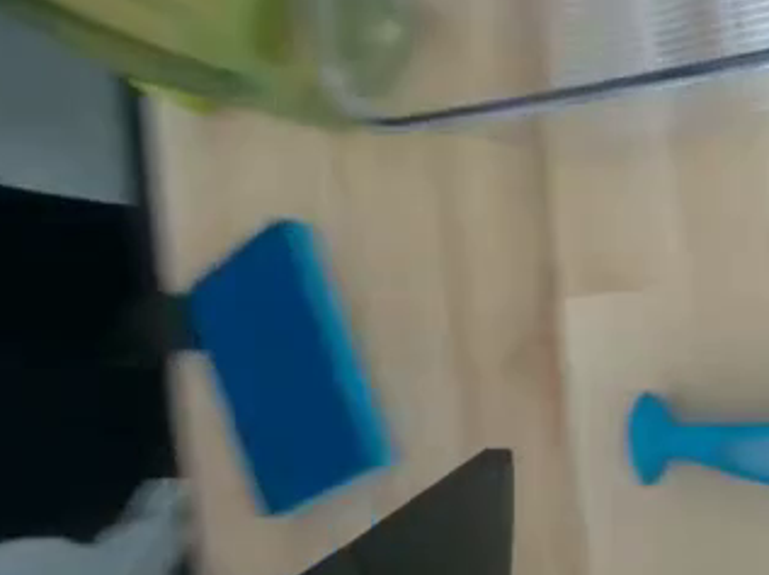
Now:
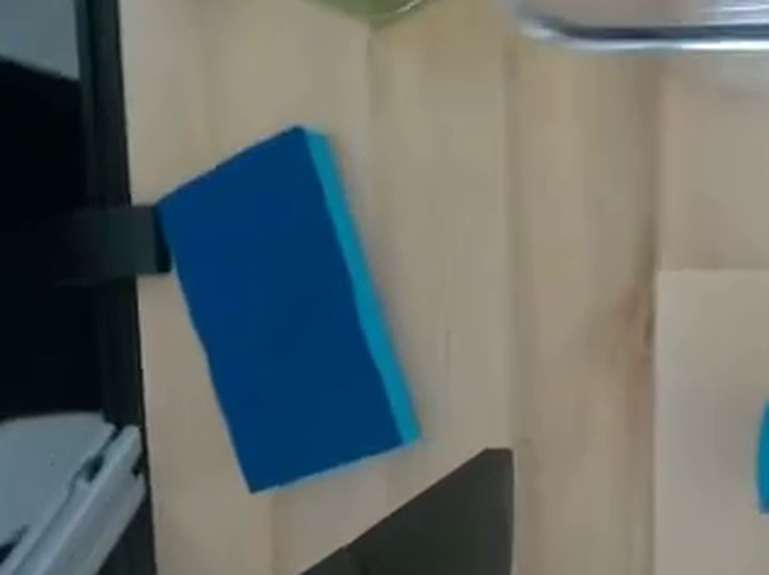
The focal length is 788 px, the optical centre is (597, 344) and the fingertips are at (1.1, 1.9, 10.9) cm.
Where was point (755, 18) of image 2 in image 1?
[588, 81]
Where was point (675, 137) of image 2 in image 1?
[561, 190]
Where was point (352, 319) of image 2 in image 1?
[329, 368]
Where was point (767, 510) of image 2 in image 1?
[652, 483]
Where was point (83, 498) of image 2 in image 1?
[141, 541]
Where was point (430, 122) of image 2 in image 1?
[381, 204]
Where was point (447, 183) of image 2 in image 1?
[397, 250]
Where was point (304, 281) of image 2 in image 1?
[296, 339]
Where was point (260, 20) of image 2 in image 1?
[254, 142]
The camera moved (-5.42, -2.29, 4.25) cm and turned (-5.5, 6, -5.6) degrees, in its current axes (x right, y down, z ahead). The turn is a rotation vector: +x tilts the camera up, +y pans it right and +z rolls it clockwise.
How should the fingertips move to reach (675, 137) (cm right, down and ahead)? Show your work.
Match in image 1: (561, 190)
Lens distortion: small
Without the rotation = (561, 190) rotated by (5.5, -6, 5.6) degrees = (495, 101)
Shift in x = 495 − 675 = -180 px
Pixels from centre = 495 − 597 = -102 px
Depth = (focal length × move right − pixels from centre × move ahead) / shift = (788 × (-5.42) − (-102) × 4.25) / (-180) = (-4270.96 − (-433.5)) / (-180) = -3837.46 / (-180) = 21.3 cm
Right of the camera = (x − centre x) × depth / focal length = (675 − 597) × 21.3 / 788 = 2.1 cm
Down from the camera = (y − centre y) × depth / focal length = (137 − 344) × 21.3 / 788 = -5.6 cm
From the fingertips = (right, down, depth) − fingertips = (2.1, -5.6, 21.3) − (1.1, 1.9, 10.9) = (1.0, -7.5, 10.4) cm
Would the fingertips close on that exact spot? no
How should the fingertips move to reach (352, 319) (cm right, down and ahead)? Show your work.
Match in image 1: (329, 368)
Lens distortion: small
Without the rotation = (329, 368) rotated by (5.5, -6, 5.6) degrees = (235, 260)
Shift in x = 235 − 352 = -117 px
Pixels from centre = 235 − 597 = -362 px
Depth = (focal length × move right − pixels from centre × move ahead) / shift = (788 × (-5.42) − (-362) × 4.25) / (-117) = (-4270.96 − (-1538.5)) / (-117) = -2732.46 / (-117) = 23.4 cm
Right of the camera = (x − centre x) × depth / focal length = (352 − 597) × 23.4 / 788 = -7.3 cm
Down from the camera = (y − centre y) × depth / focal length = (319 − 344) × 23.4 / 788 = -0.7 cm
From the fingertips = (right, down, depth) − fingertips = (-7.3, -0.7, 23.4) − (1.1, 1.9, 10.9) = (-8.4, -2.6, 12.5) cm
Would the fingertips close on that exact spot? no
